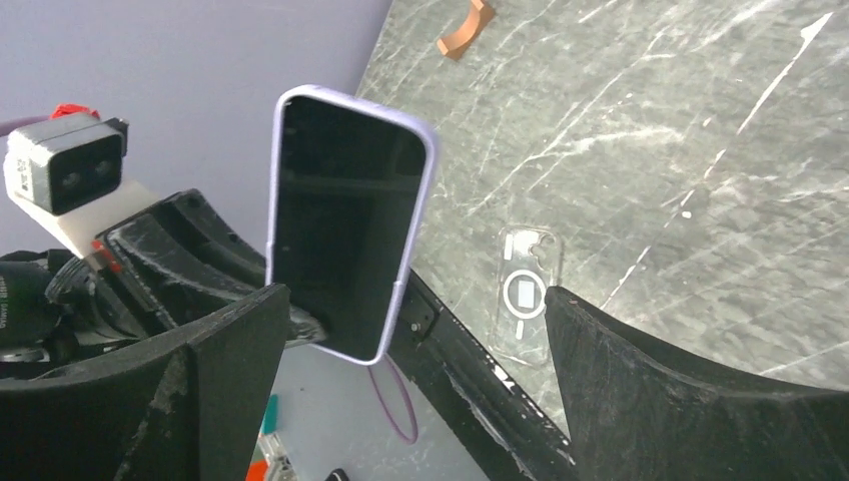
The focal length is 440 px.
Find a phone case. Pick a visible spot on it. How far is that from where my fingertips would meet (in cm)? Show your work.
Where the fingertips would meet: pixel (415, 293), depth ≈ 14.9 cm
Phone case: pixel (532, 250), depth ≈ 49.2 cm
Ahead = object depth - fingertip depth = 49.2 - 14.9 = 34.3 cm
Right of the fingertips ≈ 11.9 cm
Down from the fingertips ≈ -0.6 cm
Total distance = √(ahead² + right² + down²) = √(34.3² + 11.9² + (-0.6)²) = 36.3 cm
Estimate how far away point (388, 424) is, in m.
0.641
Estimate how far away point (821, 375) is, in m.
0.325
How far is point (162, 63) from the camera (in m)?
0.556
